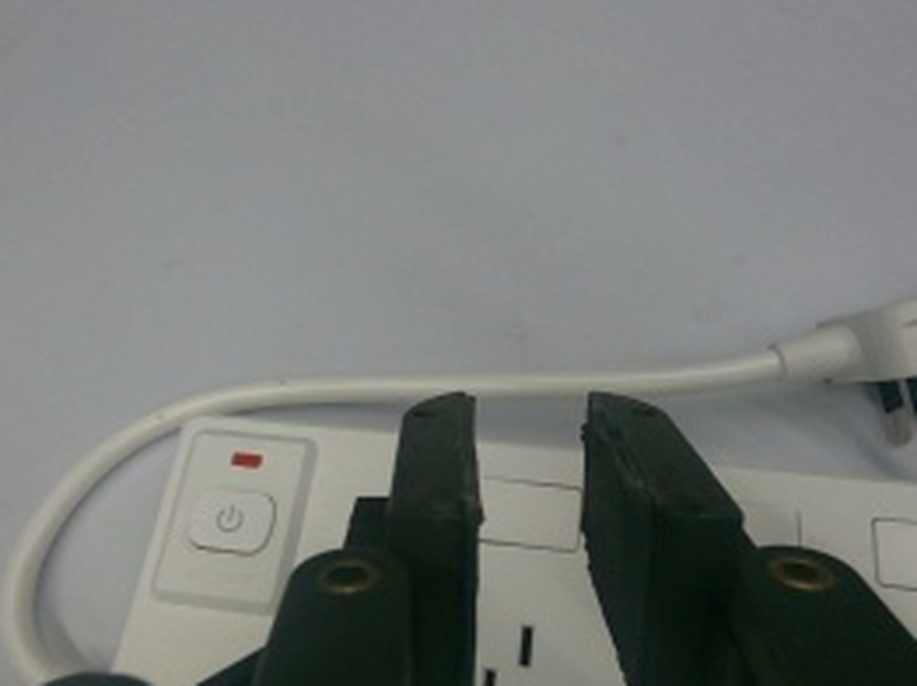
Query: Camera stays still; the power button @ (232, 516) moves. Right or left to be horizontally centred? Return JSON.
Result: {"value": "right"}
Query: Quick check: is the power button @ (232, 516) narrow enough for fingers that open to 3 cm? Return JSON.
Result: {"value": true}
